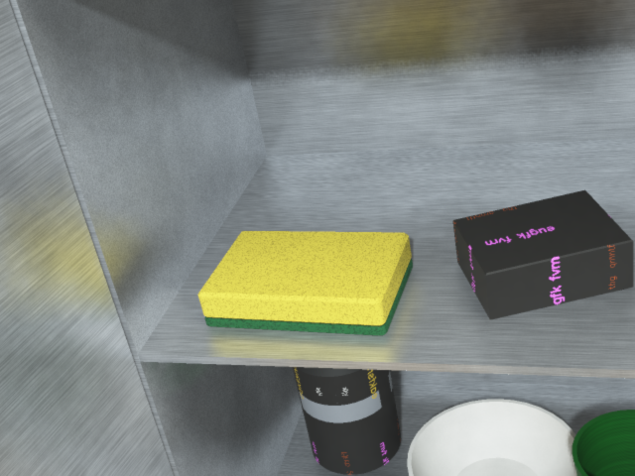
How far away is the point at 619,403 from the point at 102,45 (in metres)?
0.501

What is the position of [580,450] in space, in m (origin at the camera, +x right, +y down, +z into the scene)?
(0.172, 0.139, 0.600)

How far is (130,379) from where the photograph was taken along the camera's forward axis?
20.44 inches

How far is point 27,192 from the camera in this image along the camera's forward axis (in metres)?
0.435

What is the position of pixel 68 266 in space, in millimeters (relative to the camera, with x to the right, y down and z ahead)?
(-128, 15, 465)

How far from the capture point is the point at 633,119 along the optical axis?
24.97 inches

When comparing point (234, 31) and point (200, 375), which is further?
point (234, 31)

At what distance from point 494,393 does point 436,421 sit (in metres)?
0.092

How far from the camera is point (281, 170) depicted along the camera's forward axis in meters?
0.697

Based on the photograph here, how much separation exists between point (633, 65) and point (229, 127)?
0.918ft

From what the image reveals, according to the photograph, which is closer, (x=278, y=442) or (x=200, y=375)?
(x=200, y=375)

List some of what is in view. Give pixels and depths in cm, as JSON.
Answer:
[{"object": "sponge", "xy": [309, 282], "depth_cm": 51.0}, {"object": "box", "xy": [543, 254], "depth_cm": 48.2}]

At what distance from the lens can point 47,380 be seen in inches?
17.98

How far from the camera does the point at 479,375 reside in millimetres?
789

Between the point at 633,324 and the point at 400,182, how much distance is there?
0.724 feet

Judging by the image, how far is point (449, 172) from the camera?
64.6 centimetres

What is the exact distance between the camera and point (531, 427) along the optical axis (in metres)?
0.701
